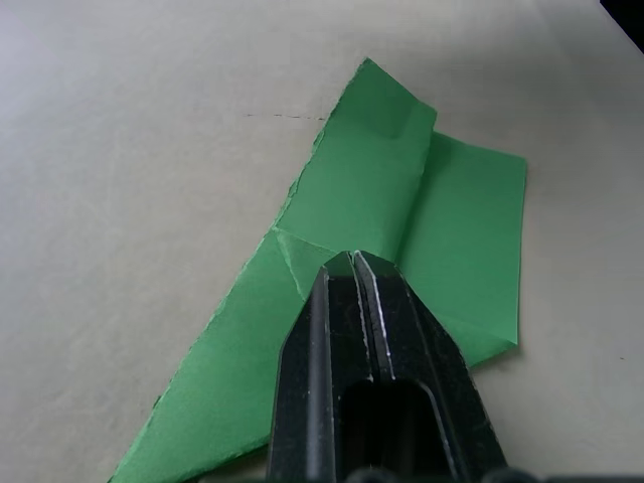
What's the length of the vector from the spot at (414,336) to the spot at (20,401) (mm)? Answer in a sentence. The estimated distance from the spot at (20,401) to the spot at (414,336) is 84 millimetres.
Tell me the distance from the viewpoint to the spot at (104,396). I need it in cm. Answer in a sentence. The distance between the lens and the spot at (104,396) is 8.5 centimetres.
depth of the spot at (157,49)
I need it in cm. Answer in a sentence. The estimated depth of the spot at (157,49) from the camera is 17.0 centimetres.
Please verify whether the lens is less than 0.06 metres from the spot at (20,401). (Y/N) N
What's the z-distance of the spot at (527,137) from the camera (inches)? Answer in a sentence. In this image, the depth of the spot at (527,137) is roughly 5.8 inches.
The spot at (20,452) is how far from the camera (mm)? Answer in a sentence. The spot at (20,452) appears at a camera distance of 78 millimetres.
